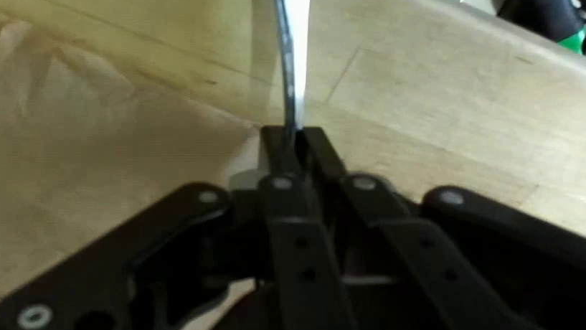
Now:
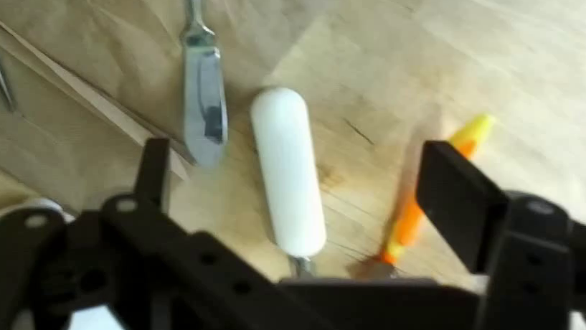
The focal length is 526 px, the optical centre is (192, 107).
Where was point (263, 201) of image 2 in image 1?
out of view
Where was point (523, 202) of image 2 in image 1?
on the gripper
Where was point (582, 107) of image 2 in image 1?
out of view
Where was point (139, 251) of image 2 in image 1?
on the gripper
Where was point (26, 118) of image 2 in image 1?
out of view
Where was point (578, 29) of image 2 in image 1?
out of view
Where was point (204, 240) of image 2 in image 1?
on the gripper
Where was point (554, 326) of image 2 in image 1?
on the gripper
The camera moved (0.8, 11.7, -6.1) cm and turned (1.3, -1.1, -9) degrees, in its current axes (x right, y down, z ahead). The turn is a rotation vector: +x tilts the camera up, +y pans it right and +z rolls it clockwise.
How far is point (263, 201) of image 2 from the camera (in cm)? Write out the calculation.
In image 1: out of view, so can't triangulate
Depth ≈ 33.0 cm
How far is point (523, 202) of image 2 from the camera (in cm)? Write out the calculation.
In image 1: it moves with the camera, so can't triangulate
Depth ≈ 12.0 cm
